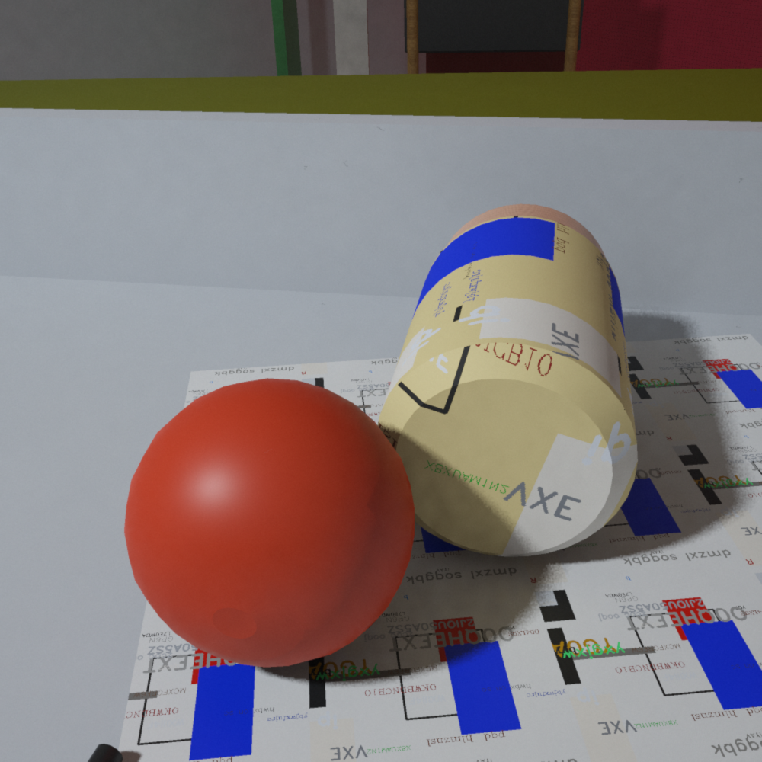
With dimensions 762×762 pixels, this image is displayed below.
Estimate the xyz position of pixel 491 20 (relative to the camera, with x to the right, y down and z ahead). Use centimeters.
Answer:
(26.1, -85.6, 210.4)

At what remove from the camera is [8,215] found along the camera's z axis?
0.387m

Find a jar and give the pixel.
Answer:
(515, 388)

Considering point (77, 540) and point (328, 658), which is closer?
point (328, 658)

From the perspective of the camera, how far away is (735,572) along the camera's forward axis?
0.742 feet

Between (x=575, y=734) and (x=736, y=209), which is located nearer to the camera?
(x=575, y=734)

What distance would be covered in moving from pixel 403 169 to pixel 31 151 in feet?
0.515

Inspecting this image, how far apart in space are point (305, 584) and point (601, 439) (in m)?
0.077

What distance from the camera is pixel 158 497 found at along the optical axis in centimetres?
17.6

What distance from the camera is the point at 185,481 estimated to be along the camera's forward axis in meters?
0.173

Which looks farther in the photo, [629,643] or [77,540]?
[77,540]

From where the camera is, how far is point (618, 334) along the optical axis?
23.8cm

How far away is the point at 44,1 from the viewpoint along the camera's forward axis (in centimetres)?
279.7

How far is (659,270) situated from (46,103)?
0.555 meters

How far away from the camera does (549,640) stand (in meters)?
0.208

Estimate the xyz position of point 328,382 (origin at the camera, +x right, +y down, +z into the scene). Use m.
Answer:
(-0.019, 0.000, 0.314)

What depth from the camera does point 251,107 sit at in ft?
2.236

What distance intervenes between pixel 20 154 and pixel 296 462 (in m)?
0.264
